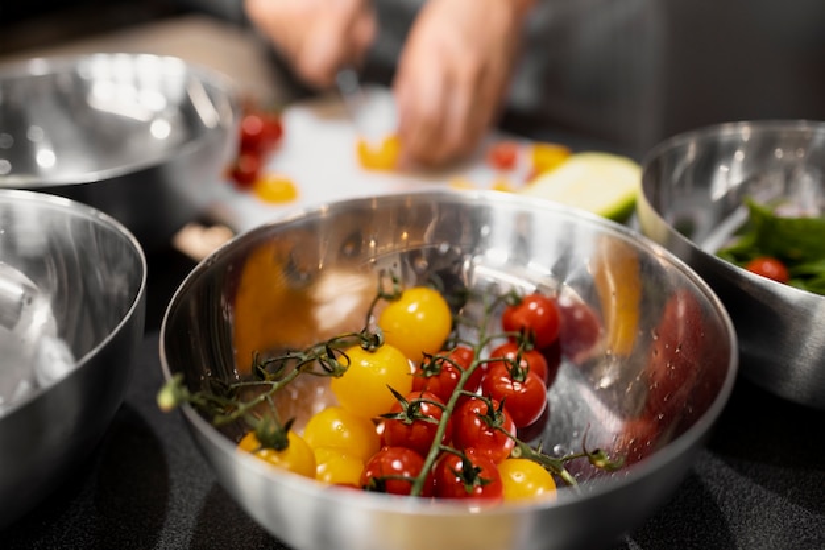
Please report the distance between the lens and the metal bowl rim at [455, 507]. 42.6 cm
hey which is further back, pixel [496, 203] or the cherry tomato on the vine at [372, 380] pixel [496, 203]
Camera distance of the red cherry tomato at [415, 422]? 48.0 cm
